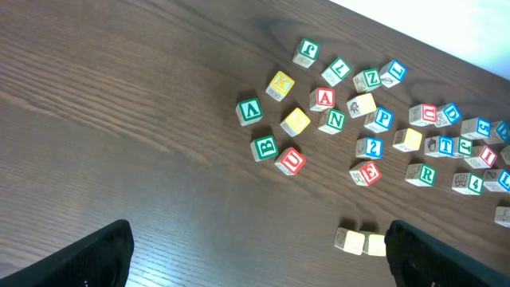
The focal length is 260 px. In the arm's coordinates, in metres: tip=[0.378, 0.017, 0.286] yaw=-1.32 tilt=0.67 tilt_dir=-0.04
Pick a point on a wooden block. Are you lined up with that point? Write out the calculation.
Wooden block: at (282, 83)
Going straight down, the gripper lands at: (210, 201)
Offset right in the picture: about 0.098 m
Offset up in the picture: about 0.178 m
Picture right, in the arm's axes = (cos(yaw), sin(yaw)) = (cos(-1.32), sin(-1.32)) = (0.248, -0.969)
Picture up, in the arm's axes = (-sin(yaw), cos(yaw)) = (0.969, 0.248)
Move = offset right * picture right + offset up * picture up = 0.098 * (0.248, -0.969) + 0.178 * (0.969, 0.248) = (0.197, -0.051) m
New position = tip + move = (0.378, 0.017) + (0.197, -0.051) = (0.575, -0.034) m
Length of the move = sqrt(0.197^2 + (-0.051)^2) = 0.203 m
Lined up (within 0.02 m)? 0.203 >= 0.02, so no
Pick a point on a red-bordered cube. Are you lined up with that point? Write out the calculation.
Red-bordered cube: at (291, 160)
Going straight down, the gripper lands at: (210, 201)
Offset right in the picture: about 0.112 m
Offset up in the picture: about 0.060 m
Picture right, in the arm's axes = (cos(yaw), sin(yaw)) = (cos(-1.32), sin(-1.32)) = (0.248, -0.969)
Picture up, in the arm's axes = (-sin(yaw), cos(yaw)) = (0.969, 0.248)
Move = offset right * picture right + offset up * picture up = 0.112 * (0.248, -0.969) + 0.060 * (0.969, 0.248) = (0.086, -0.094) m
New position = tip + move = (0.378, 0.017) + (0.086, -0.094) = (0.464, -0.077) m
Length of the move = sqrt(0.086^2 + (-0.094)^2) = 0.127 m
Lined up (within 0.02 m)? 0.127 >= 0.02, so no
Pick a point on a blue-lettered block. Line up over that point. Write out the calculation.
Blue-lettered block: at (378, 119)
Going straight down, the gripper lands at: (210, 201)
Offset right in the picture: about 0.261 m
Offset up in the picture: about 0.132 m
Picture right, in the arm's axes = (cos(yaw), sin(yaw)) = (cos(-1.32), sin(-1.32)) = (0.248, -0.969)
Picture up, in the arm's axes = (-sin(yaw), cos(yaw)) = (0.969, 0.248)
Move = offset right * picture right + offset up * picture up = 0.261 * (0.248, -0.969) + 0.132 * (0.969, 0.248) = (0.193, -0.220) m
New position = tip + move = (0.378, 0.017) + (0.193, -0.220) = (0.571, -0.203) m
Length of the move = sqrt(0.193^2 + (-0.220)^2) = 0.293 m
Already lined up (within 0.02 m)? 0.293 >= 0.02, so no
